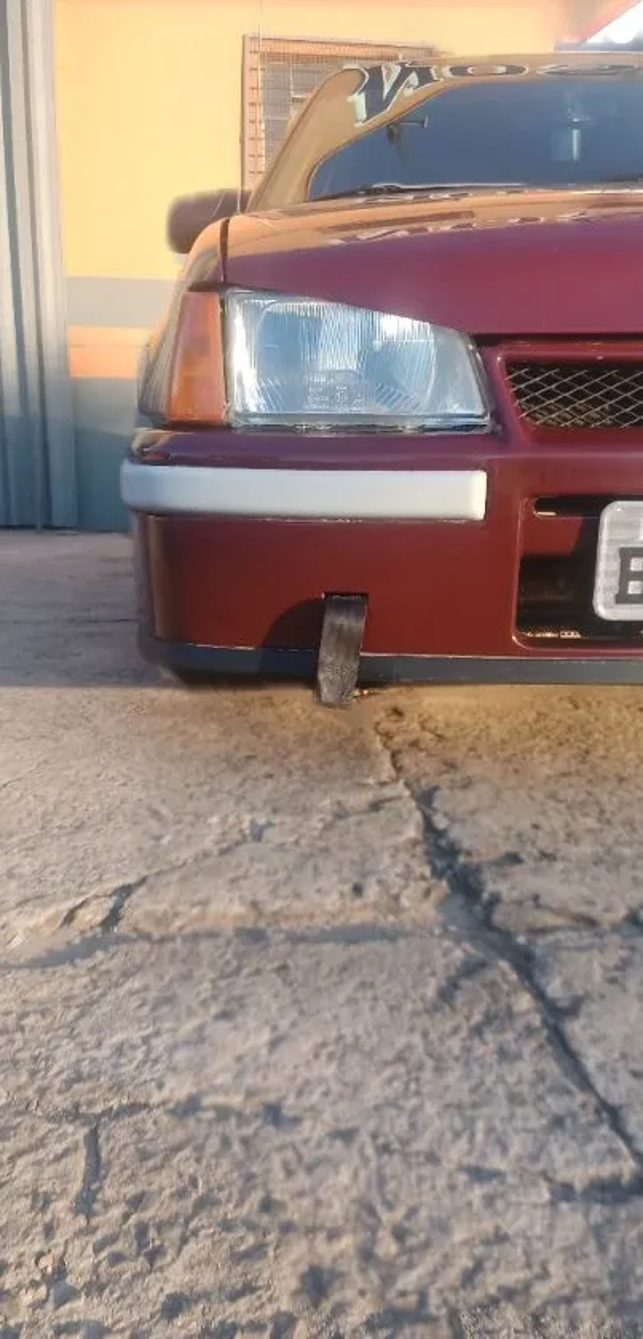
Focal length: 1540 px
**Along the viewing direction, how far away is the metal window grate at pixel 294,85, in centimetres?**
Somewhere near 479.5 cm.

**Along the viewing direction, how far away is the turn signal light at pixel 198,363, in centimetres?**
I'd say 193.5 cm.

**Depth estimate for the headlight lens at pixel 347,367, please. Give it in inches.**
Close to 75.3 in.

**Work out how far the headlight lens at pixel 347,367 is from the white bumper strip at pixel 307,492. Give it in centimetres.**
Just about 17.4 cm.

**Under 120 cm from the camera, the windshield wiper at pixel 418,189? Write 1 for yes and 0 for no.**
0

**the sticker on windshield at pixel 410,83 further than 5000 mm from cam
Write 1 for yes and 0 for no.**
0

